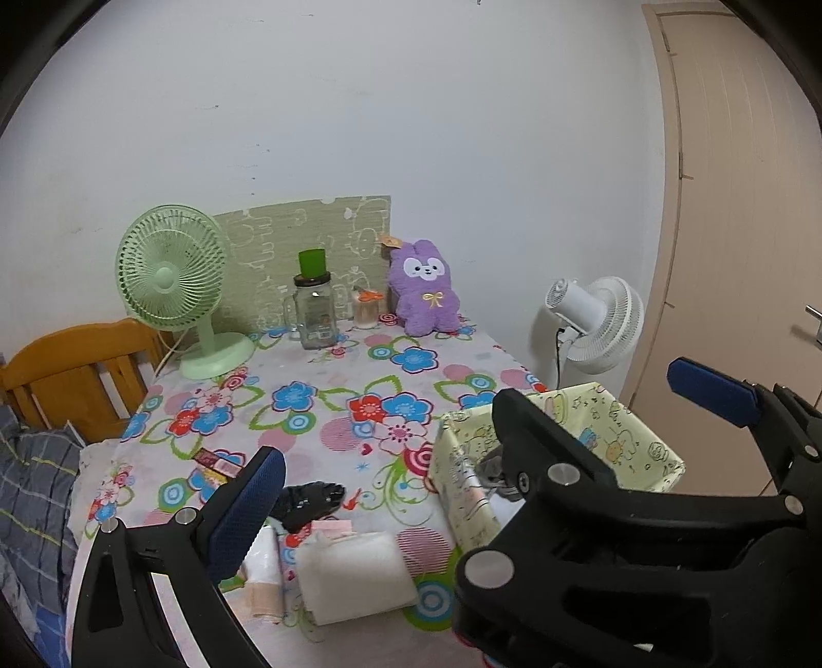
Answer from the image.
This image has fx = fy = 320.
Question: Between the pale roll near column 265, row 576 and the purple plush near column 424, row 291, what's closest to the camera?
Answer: the pale roll

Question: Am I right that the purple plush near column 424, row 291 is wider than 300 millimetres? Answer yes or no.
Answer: no

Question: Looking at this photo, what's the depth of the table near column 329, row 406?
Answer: 44.2 centimetres

